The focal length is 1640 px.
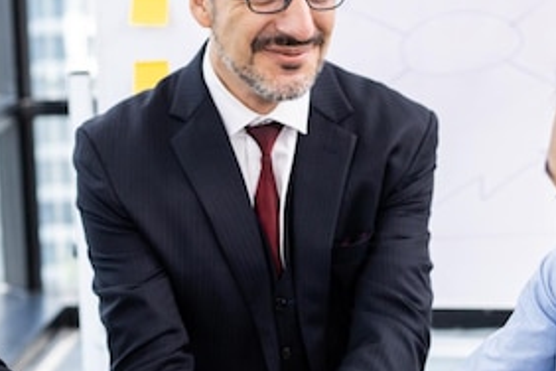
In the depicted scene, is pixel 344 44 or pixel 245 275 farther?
pixel 344 44

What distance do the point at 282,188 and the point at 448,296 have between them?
1.68 m

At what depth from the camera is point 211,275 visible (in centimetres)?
256

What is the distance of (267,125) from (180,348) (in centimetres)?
38

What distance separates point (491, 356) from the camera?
2.27 meters

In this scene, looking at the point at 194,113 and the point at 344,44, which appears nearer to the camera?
the point at 194,113

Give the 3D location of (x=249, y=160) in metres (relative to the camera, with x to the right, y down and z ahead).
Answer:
(-0.05, -0.04, 2.64)

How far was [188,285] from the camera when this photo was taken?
2574 mm

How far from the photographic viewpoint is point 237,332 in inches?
102

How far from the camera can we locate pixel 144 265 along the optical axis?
2.58m

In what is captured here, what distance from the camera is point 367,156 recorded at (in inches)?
104

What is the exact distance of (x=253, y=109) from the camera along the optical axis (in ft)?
8.60

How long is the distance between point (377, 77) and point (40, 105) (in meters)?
2.77

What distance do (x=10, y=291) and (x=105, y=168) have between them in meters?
4.26

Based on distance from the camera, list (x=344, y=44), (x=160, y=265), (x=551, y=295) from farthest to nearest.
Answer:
(x=344, y=44)
(x=160, y=265)
(x=551, y=295)

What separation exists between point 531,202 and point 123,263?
6.10ft

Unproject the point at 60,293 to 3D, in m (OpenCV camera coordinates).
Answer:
(-0.92, 0.45, 6.87)

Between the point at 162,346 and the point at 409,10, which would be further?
the point at 409,10

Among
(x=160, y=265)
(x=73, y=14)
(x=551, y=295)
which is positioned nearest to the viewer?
(x=551, y=295)

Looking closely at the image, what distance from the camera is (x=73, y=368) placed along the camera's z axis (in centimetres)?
621

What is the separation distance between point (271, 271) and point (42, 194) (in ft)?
14.4

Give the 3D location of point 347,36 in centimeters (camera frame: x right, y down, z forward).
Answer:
(18, -38, 421)

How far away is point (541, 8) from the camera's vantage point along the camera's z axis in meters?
4.26
